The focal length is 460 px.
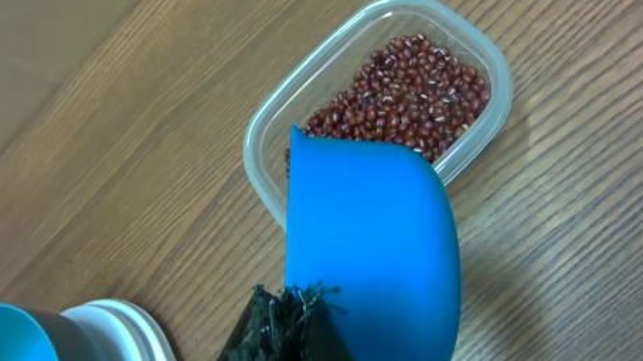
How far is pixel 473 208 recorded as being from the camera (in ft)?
1.001

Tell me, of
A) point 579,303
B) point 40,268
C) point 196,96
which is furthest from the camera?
point 40,268

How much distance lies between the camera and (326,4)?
38.8 centimetres

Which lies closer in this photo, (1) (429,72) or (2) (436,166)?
(2) (436,166)

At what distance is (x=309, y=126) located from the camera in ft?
1.058

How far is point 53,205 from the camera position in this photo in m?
0.464

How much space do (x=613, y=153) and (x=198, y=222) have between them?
0.992 feet

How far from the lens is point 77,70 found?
0.501 meters

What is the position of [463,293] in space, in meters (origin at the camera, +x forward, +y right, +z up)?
(0.296, 0.088, -0.070)

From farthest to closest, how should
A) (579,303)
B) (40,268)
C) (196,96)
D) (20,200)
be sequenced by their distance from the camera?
(20,200) > (40,268) > (196,96) > (579,303)

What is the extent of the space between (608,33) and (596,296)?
16.5cm

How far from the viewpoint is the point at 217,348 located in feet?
1.159

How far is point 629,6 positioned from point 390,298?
29.7cm

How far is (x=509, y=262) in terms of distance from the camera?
290 mm

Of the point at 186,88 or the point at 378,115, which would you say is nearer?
the point at 378,115

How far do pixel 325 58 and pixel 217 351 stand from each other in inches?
9.10

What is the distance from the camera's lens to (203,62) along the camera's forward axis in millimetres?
428

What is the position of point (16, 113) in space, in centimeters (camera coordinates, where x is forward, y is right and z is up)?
(50.5, -35.2, 7.6)

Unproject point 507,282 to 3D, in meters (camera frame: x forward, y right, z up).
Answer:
(0.288, 0.113, -0.061)

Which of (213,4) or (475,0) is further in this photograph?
(213,4)

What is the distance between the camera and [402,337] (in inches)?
4.19

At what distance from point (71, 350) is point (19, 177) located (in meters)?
0.291

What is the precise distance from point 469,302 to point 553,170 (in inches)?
3.82
